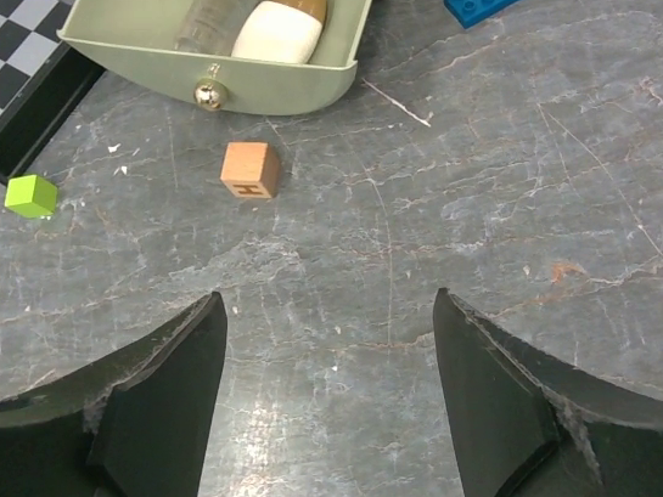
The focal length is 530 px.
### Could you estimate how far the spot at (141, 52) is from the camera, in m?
0.345m

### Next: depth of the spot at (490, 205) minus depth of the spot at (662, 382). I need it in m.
0.055m

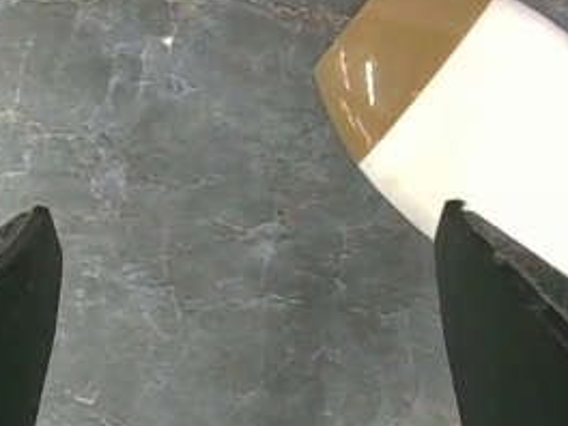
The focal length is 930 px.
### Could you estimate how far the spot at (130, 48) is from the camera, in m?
0.248m

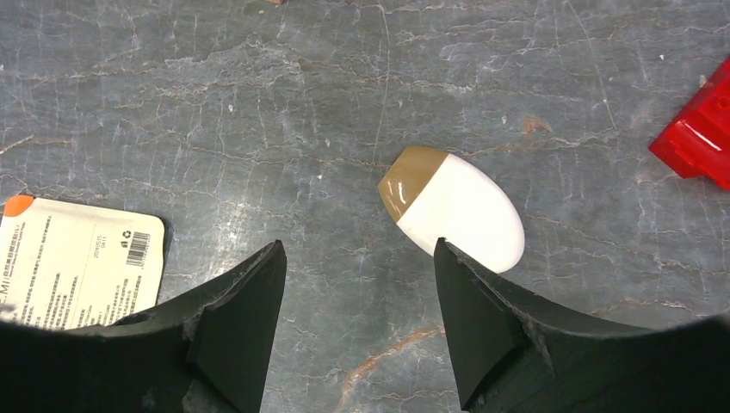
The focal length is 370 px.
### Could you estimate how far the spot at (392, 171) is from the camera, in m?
0.234m

